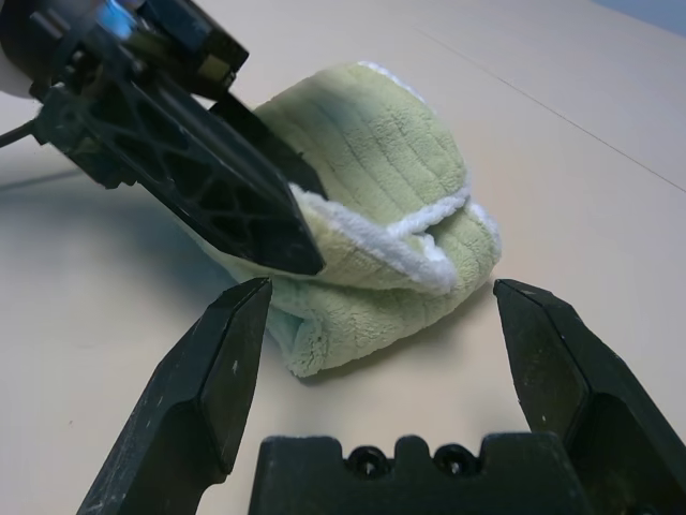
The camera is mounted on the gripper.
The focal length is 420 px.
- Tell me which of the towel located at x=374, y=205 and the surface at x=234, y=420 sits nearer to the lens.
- The surface at x=234, y=420.
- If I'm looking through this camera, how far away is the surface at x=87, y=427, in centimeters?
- About 14.9 centimeters.
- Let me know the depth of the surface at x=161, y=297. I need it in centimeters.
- About 19.5 centimeters.
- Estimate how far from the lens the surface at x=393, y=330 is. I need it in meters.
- About 0.179 meters.
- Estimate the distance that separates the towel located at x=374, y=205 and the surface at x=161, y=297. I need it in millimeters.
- About 106 millimeters.
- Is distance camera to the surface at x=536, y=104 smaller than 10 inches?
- Nope.
